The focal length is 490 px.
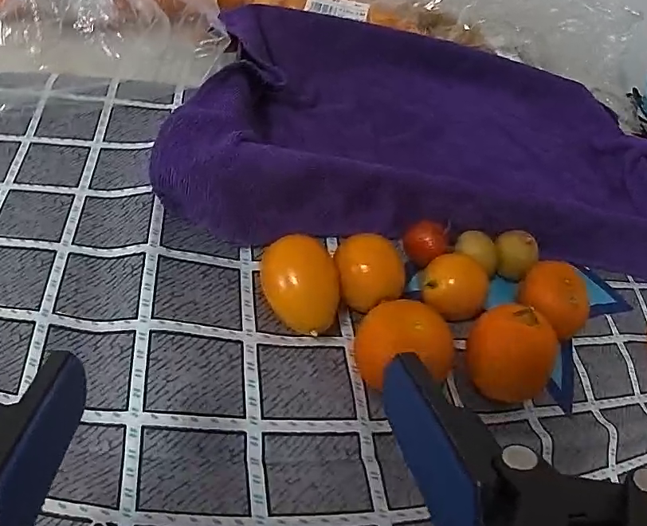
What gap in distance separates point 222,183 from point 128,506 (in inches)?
5.26

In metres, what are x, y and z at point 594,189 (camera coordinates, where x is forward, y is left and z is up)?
(0.338, -0.215, 0.052)

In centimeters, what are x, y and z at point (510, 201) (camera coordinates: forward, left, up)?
(24.4, -9.9, 3.0)

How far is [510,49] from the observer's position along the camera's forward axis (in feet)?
1.39

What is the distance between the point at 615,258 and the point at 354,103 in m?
0.21

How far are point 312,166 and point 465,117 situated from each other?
0.650ft

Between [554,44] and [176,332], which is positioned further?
[554,44]

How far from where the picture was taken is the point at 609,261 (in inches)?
10.93

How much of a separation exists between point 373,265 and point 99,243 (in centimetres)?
12.2

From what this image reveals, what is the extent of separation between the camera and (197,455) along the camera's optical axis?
0.15 metres

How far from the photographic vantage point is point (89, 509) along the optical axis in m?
0.13

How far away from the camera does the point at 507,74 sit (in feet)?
1.30

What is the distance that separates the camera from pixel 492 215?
0.25m

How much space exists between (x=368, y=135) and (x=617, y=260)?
0.604 ft

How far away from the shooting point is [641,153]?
33.7cm

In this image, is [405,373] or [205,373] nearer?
[405,373]

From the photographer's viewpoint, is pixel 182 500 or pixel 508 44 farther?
pixel 508 44

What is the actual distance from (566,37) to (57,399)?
0.58 m

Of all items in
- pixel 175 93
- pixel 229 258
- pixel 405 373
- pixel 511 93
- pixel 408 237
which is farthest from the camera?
pixel 511 93

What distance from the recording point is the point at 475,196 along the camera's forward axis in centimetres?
23.9

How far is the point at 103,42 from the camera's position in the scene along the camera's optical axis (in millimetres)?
285

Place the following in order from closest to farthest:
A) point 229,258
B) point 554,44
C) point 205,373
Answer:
point 205,373
point 229,258
point 554,44

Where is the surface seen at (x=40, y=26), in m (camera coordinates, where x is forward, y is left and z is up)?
(0.269, 0.191, 0.164)
